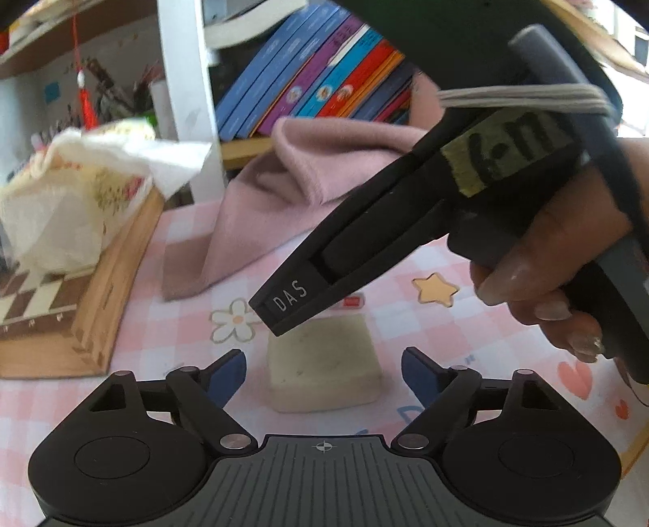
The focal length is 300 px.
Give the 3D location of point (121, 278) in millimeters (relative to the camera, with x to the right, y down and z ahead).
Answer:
(-160, -1, 198)

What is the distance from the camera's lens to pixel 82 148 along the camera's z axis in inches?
4.47

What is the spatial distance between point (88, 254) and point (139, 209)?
0.099 meters

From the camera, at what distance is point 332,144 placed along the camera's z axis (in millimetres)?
256

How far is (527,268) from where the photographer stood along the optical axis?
0.065 metres

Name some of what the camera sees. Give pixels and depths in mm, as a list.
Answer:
- beige block [324,369]: 138 mm

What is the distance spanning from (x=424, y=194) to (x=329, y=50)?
35.9 centimetres

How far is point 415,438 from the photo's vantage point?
61mm

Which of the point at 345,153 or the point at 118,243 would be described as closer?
the point at 118,243

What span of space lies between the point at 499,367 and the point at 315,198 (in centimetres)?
17.5

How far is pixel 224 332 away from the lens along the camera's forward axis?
0.613 feet

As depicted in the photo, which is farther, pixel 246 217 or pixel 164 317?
pixel 246 217

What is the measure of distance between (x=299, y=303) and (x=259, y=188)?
18.1cm

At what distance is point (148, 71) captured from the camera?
0.369 meters

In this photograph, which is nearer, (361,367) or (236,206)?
(361,367)

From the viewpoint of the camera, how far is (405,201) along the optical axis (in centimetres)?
6.8

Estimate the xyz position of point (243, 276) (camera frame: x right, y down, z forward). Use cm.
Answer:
(-6.2, -0.3, 22.4)

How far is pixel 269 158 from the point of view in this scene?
269 millimetres
